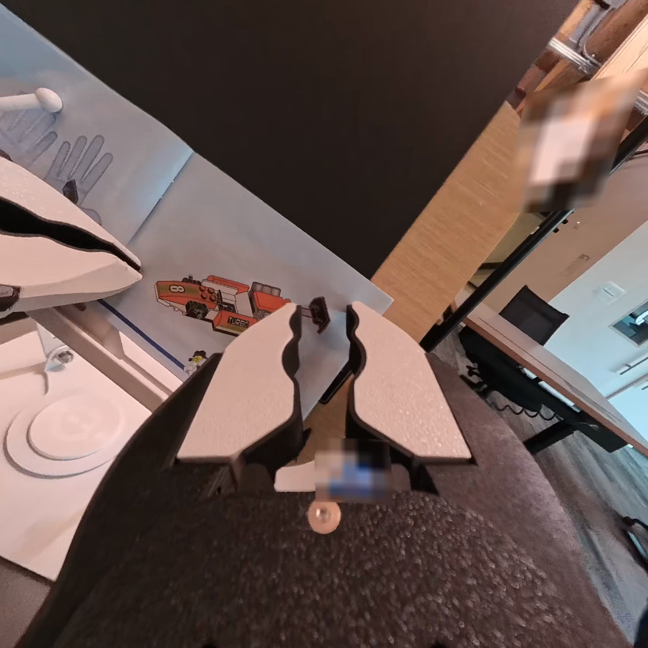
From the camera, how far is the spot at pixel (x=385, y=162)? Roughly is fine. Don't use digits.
One hundred forty millimetres.
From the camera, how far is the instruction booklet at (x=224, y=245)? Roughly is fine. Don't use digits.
One hundred forty-four millimetres.
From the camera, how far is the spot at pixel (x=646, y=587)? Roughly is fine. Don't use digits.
One thousand seven hundred fifty-nine millimetres.
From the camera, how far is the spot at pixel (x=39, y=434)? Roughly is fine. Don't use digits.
Two hundred twenty-five millimetres.
